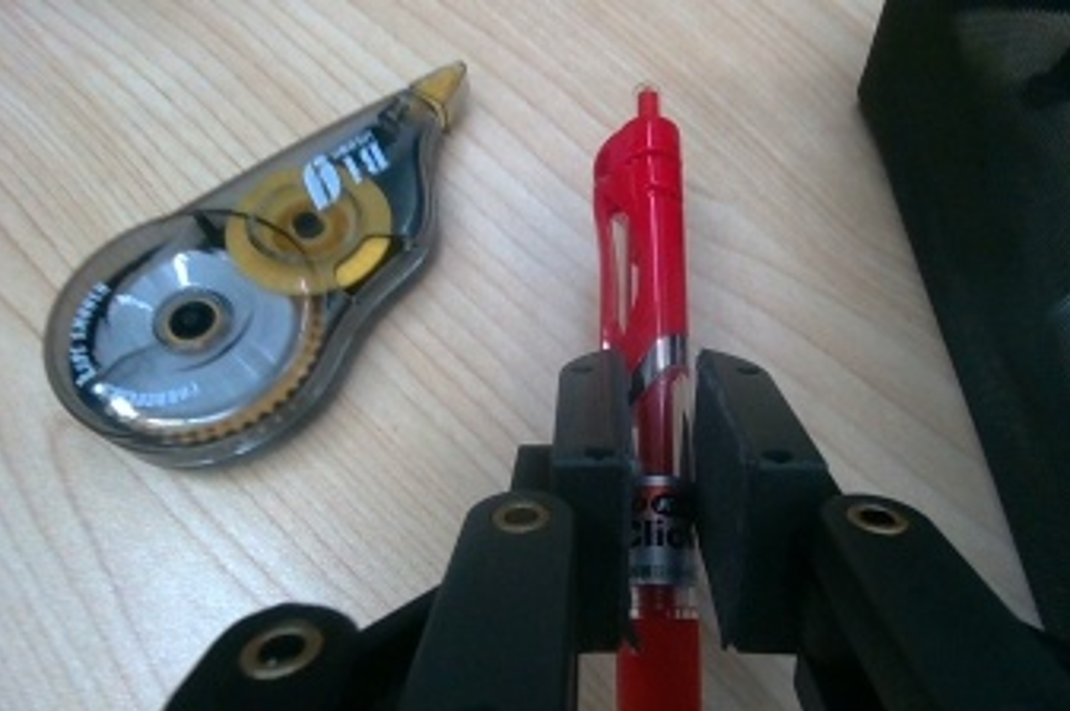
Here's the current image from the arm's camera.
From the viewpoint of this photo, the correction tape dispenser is 124 millimeters away.
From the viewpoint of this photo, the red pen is 112 millimeters away.
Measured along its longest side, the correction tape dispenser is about 71 millimeters.
